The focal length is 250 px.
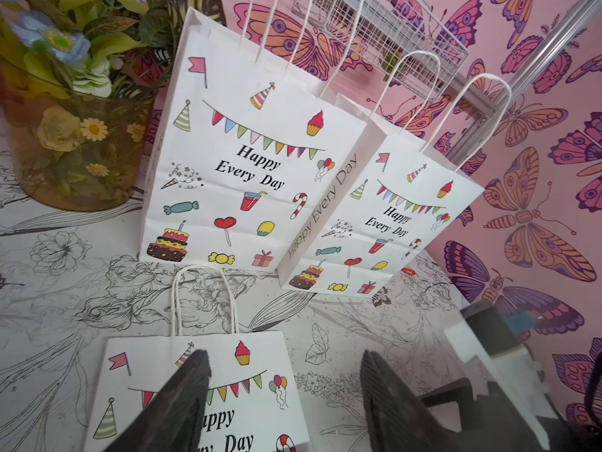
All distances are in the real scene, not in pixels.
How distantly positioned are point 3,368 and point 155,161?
217 mm

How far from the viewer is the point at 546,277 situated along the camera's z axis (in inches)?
25.08

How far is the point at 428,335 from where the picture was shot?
529 mm

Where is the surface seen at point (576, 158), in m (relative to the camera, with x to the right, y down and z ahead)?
(0.639, -0.148, 0.622)

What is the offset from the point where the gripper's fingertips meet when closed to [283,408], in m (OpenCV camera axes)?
(-0.016, 0.148, 0.199)

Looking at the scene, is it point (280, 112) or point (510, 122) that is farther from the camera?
point (510, 122)

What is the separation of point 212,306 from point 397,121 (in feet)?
2.084

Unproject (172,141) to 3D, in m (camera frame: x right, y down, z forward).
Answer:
(-0.129, -0.079, 0.245)

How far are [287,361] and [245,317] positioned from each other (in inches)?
3.04

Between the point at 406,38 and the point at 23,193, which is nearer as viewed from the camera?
the point at 23,193

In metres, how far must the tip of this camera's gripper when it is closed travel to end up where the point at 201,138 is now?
0.227

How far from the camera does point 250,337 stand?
334 millimetres

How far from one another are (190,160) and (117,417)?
235 mm

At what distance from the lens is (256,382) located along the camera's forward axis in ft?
0.984

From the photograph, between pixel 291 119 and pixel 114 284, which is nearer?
pixel 291 119

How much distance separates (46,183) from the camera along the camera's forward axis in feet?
1.001

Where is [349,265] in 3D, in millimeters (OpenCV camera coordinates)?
(78, 60, 423)

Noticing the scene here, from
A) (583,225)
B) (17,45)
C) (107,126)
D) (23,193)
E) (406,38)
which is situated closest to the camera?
(17,45)

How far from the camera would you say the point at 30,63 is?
0.240 metres

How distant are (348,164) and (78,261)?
349mm

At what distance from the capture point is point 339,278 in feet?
1.445

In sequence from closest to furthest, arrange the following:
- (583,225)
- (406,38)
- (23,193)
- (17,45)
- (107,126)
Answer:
(17,45) → (107,126) → (23,193) → (406,38) → (583,225)

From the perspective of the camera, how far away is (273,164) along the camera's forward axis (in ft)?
0.975

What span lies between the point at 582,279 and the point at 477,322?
0.610 metres

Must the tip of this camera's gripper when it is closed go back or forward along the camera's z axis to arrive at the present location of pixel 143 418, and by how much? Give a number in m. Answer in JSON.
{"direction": "back", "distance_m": 0.033}

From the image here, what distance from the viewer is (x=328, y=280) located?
43.7 centimetres

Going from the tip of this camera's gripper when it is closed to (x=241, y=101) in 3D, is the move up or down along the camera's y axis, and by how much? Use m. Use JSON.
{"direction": "up", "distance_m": 0.163}
